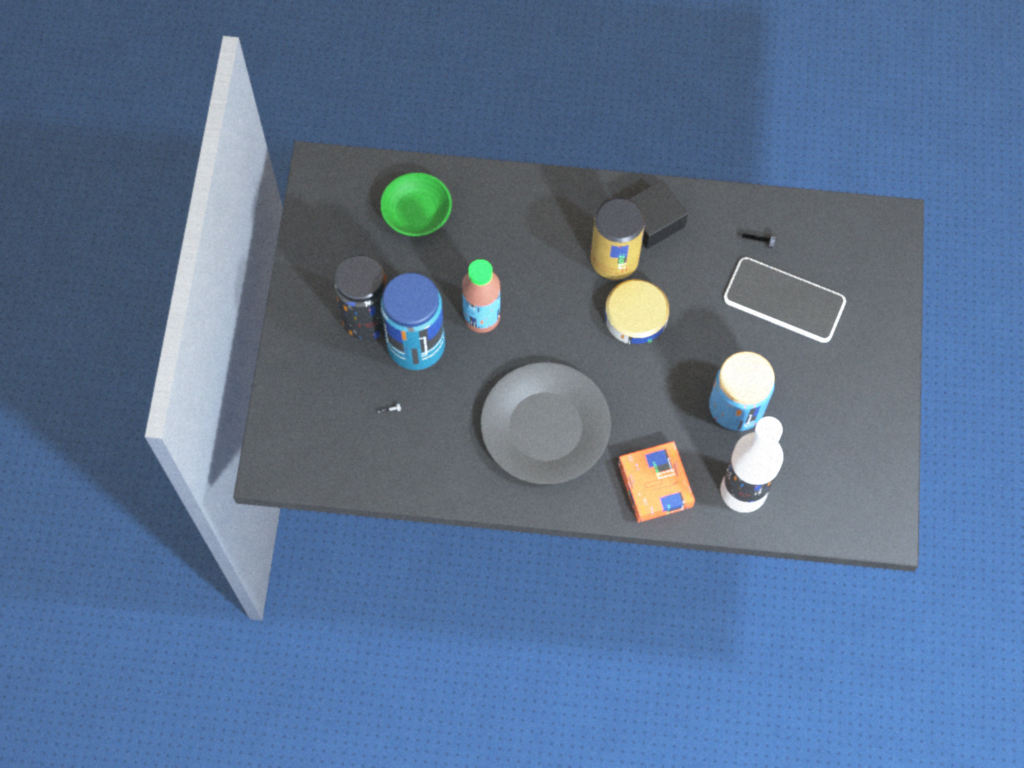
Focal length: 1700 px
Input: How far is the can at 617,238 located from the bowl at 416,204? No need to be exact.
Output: ~1 foot
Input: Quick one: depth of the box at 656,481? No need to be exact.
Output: ~7 feet
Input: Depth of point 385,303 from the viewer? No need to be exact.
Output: ~7 feet
